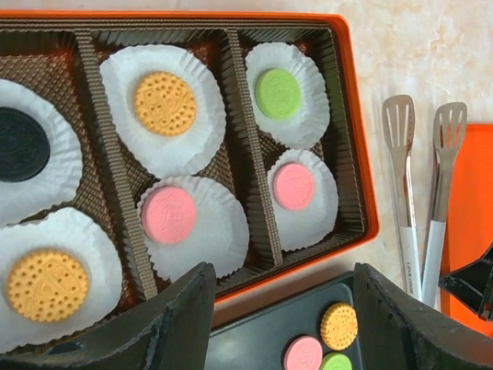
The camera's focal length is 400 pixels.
If the frame were rotated by two half-turns, where would the pink cookie at (169, 206) sit relative to the orange cookie at (48, 276), right or left?
Answer:
right
To stack the orange cookie at (48, 276) on top of the pink cookie at (169, 206), which way across the picture must the orange cookie at (48, 276) be moved, left or right?
Answer:
right
Say the orange compartmented box at (40, 50) is blown rightward. Does it drift toward the middle or the edge of the image?
Answer:
the middle
If the picture stays fixed, which way must the frame move to put the orange compartmented box at (40, 50) in the centre, right or left?
Answer:
left
